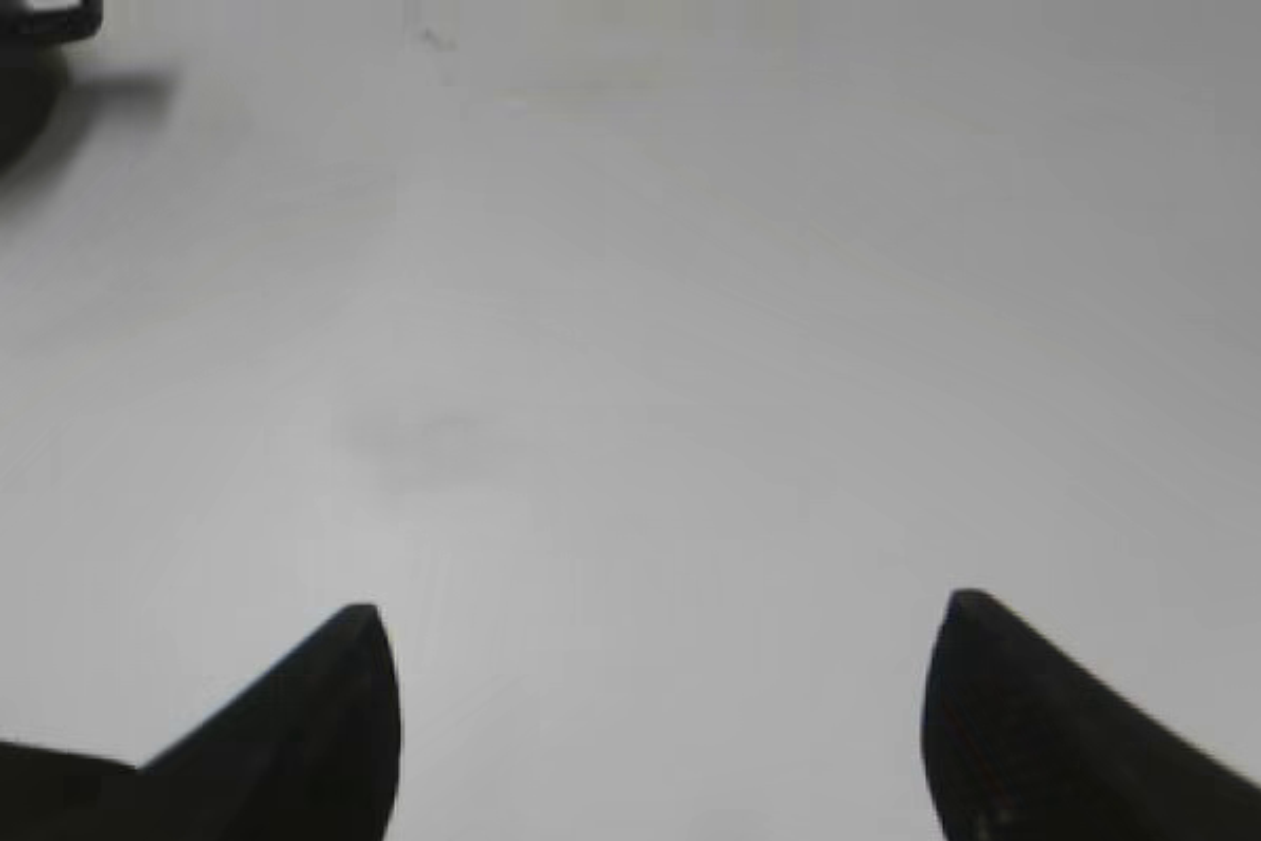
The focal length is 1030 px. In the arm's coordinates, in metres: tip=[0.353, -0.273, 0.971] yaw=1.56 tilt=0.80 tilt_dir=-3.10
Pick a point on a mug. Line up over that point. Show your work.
Mug: at (32, 64)
Where the gripper would land: (696, 796)
Offset right in the picture ≈ -0.220 m
Offset up in the picture ≈ 0.239 m
Picture right, in the arm's axes = (cos(yaw), sin(yaw)) = (cos(1.56), sin(1.56)) = (0.011, 1.000)
Picture up, in the arm's axes = (-sin(yaw), cos(yaw)) = (-1.000, 0.011)
Move = offset right × picture right + offset up × picture up = -0.220 × (0.011, 1.000) + 0.239 × (-1.000, 0.011) = (-0.241, -0.217) m
Target = tip + move = (0.353, -0.273) + (-0.241, -0.217) = (0.112, -0.490) m
Length of the move = √((-0.241)² + (-0.217)²) = 0.324 m
Lined up already (within 0.02 m)? 0.324 ≥ 0.02, so no
